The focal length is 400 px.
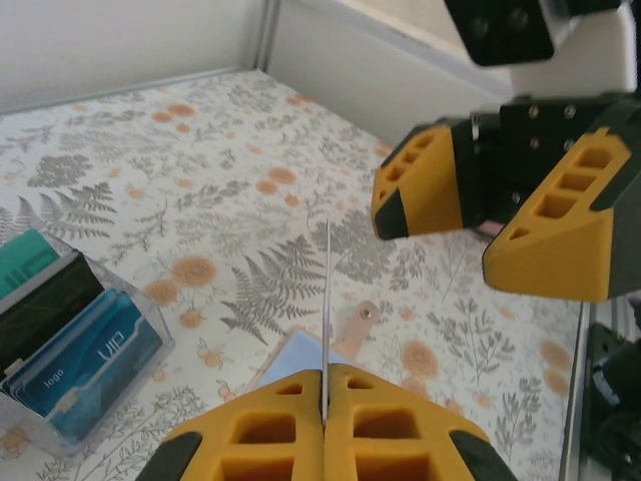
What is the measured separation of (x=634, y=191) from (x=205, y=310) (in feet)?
1.055

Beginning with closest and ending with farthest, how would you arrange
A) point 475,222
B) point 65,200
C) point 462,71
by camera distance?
point 475,222, point 65,200, point 462,71

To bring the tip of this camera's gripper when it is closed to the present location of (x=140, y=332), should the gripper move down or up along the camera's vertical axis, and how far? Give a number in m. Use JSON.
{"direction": "down", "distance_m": 0.034}

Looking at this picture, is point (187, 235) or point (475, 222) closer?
point (475, 222)

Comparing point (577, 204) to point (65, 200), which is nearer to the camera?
point (577, 204)

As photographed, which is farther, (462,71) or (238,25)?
(238,25)

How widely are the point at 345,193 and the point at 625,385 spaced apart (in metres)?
0.382

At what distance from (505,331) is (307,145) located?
39.2cm

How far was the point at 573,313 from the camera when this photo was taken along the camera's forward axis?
513mm

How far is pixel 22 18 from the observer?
1.617 ft

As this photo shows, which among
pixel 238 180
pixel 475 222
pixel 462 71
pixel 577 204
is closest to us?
pixel 577 204

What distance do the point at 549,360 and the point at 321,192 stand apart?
0.343m

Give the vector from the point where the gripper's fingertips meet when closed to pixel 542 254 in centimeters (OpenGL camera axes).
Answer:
(7.1, 3.1, -3.3)

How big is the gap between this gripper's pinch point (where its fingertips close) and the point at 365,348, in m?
0.297

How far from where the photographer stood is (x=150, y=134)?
1.759 feet

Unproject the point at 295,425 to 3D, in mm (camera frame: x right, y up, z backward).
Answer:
(-3, -31, -67)

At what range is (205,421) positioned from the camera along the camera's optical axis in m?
0.067

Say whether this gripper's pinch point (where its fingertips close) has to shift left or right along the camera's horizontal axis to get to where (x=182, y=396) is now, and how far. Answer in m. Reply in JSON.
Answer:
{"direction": "left", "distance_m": 0.104}

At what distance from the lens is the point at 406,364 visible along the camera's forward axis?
1.243 feet

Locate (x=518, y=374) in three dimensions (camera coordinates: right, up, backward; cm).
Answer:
(21.1, -14.0, -40.9)

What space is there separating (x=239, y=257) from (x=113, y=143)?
0.240 meters

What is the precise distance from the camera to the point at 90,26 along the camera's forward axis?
0.563 m

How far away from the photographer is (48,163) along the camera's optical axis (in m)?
0.441

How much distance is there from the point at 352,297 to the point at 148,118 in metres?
0.392

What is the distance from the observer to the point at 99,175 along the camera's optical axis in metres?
0.449

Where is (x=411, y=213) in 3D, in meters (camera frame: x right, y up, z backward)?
(0.047, 0.013, -0.194)

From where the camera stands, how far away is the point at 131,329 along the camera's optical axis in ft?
0.963
